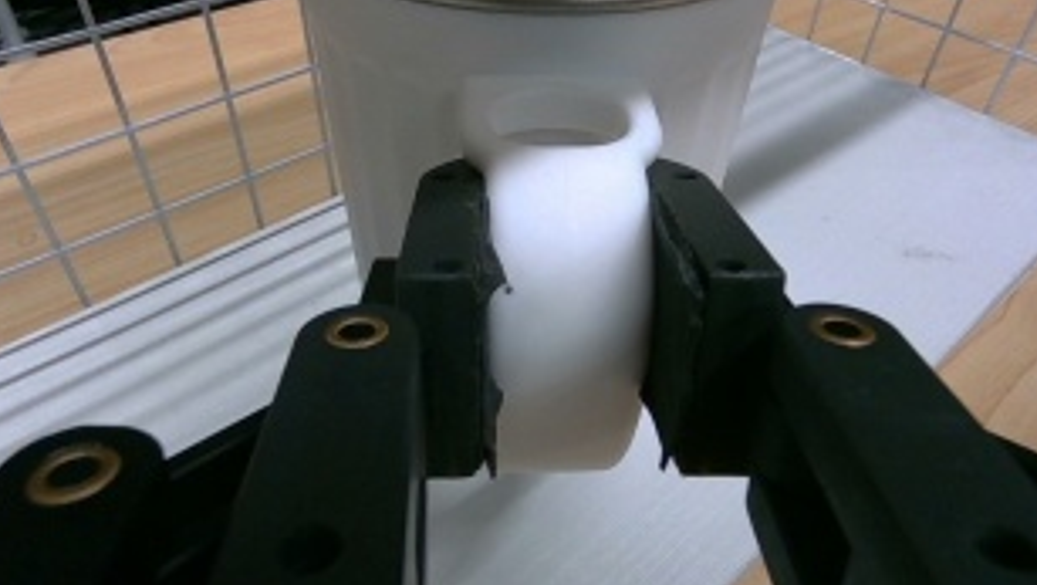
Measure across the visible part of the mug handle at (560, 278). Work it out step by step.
Real span ≈ 5.1 cm
Edge pixels: (560, 79), (560, 468)
Apparent span = 468 - 79 = 389 px
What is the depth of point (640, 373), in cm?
9.3
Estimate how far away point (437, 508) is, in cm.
15.3
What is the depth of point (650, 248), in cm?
8.9
